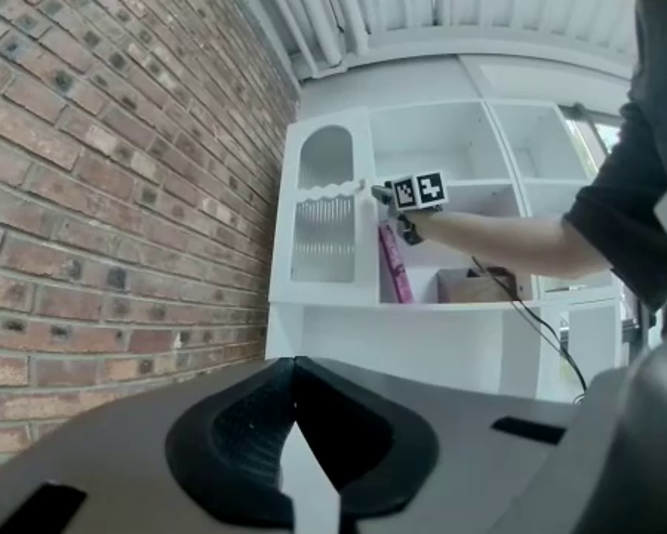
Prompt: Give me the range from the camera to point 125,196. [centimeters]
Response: 29.7 cm

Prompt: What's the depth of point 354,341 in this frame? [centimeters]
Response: 78.9 cm

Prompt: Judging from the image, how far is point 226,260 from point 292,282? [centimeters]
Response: 20.8 cm

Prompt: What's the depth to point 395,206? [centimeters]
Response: 46.8 cm

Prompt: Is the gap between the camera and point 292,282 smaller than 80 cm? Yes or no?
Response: Yes

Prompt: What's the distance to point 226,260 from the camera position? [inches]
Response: 23.6 in

